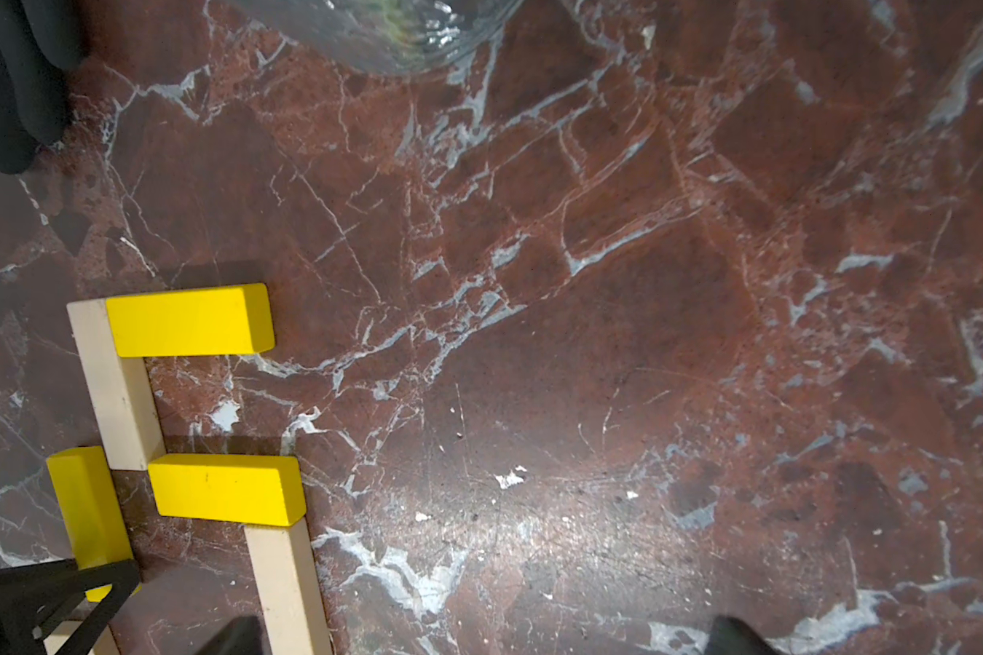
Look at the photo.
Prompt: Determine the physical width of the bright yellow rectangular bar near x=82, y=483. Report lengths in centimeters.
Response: 3.3

